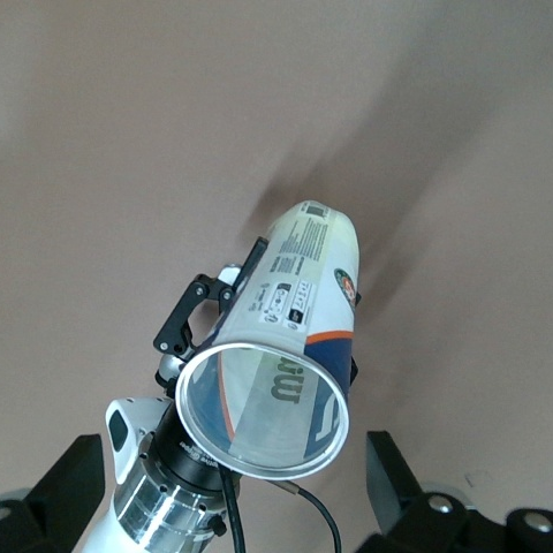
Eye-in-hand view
<question>what is distance of the can to the camera
Measure in centimetres. A rough figure will do. Write numbers in words.</question>
<answer>Eighteen centimetres.</answer>
<question>how far up or down should you move the gripper, in its own frame, to line up on the can, in centimetres? A rough figure will do. Write numbers in words.</question>
<answer>Up four centimetres.</answer>
<question>gripper to the can: go left or go right?</question>
<answer>Right.</answer>
